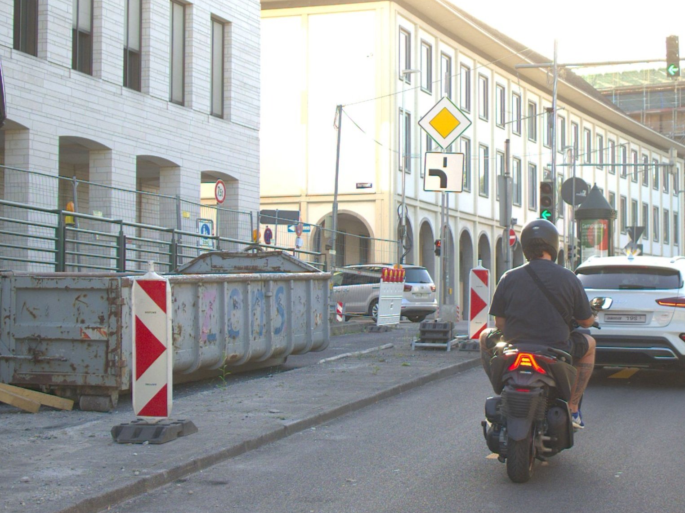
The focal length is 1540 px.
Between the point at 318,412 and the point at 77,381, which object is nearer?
the point at 318,412

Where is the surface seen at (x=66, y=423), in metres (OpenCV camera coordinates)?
(-2.48, 1.49, 13.84)

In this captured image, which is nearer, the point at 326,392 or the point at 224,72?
the point at 326,392

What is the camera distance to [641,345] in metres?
16.6

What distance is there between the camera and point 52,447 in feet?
36.4

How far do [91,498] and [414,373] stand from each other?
9.36 metres

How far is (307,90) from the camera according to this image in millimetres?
54595

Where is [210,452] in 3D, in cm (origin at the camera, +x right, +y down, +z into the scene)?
(-94, 139, 1095)

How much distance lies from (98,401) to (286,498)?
5720mm

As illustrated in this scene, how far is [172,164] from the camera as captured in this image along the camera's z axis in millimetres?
37437

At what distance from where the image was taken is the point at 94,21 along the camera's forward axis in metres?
32.9

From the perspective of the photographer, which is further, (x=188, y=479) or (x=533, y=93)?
(x=533, y=93)

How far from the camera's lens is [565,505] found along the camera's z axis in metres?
9.24

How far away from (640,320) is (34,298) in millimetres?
6457

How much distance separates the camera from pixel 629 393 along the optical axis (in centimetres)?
1667

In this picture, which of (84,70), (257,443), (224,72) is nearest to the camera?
(257,443)

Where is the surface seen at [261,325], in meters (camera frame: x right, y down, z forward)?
(-0.95, 0.79, 17.89)

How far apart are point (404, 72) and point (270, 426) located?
41.9m

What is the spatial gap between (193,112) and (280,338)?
19.4 m

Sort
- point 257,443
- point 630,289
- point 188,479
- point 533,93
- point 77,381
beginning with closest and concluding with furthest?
point 188,479 → point 257,443 → point 77,381 → point 630,289 → point 533,93

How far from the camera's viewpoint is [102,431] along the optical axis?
39.3ft

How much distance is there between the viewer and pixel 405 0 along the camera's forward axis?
176ft

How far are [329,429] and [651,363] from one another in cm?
513
